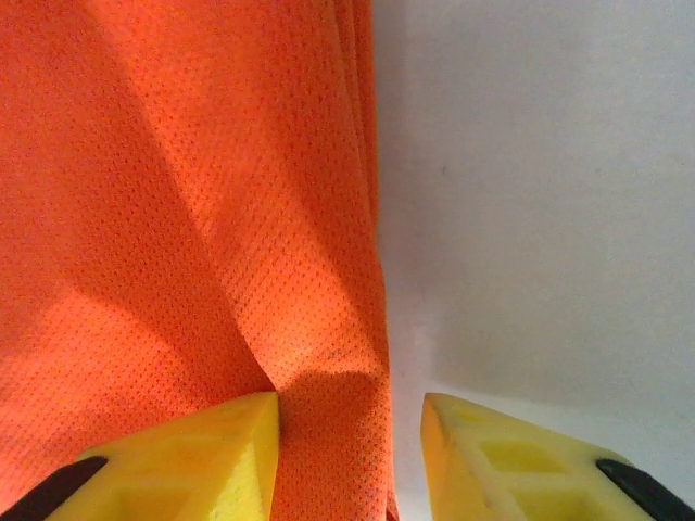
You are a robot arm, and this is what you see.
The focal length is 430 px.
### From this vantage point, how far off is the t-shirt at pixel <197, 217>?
Approximately 3.5 inches.

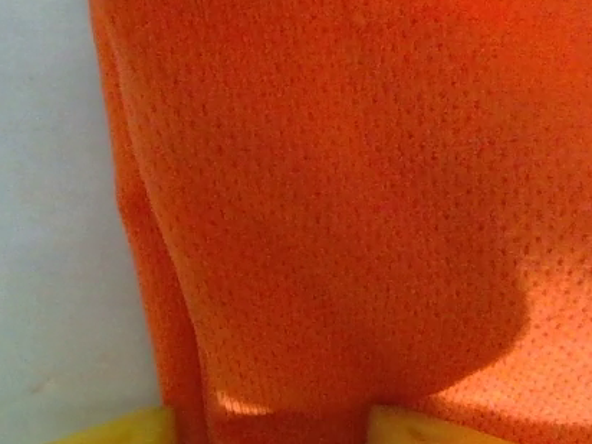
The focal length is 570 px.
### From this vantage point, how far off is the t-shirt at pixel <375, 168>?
Approximately 3.5 inches.

